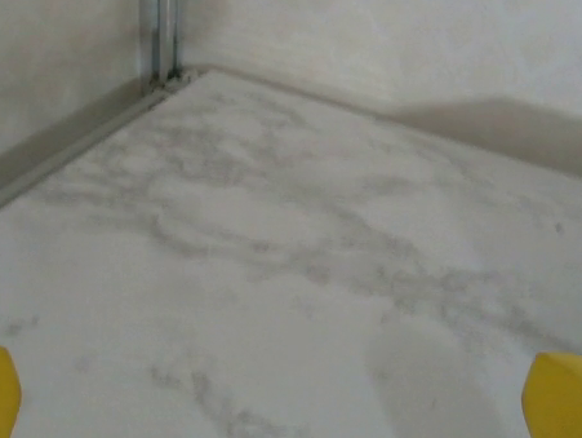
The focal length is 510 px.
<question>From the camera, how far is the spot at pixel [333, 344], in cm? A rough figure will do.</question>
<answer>Around 26 centimetres.</answer>
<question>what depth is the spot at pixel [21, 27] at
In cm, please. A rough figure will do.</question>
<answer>Around 35 centimetres.</answer>
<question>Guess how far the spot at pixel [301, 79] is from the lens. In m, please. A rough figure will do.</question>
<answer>Around 0.50 metres.</answer>
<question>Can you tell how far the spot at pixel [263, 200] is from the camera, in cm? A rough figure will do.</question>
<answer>Around 35 centimetres.</answer>
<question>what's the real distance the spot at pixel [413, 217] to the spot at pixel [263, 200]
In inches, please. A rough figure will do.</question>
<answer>Around 4 inches.</answer>
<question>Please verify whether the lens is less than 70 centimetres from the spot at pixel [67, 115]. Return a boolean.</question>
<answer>True</answer>
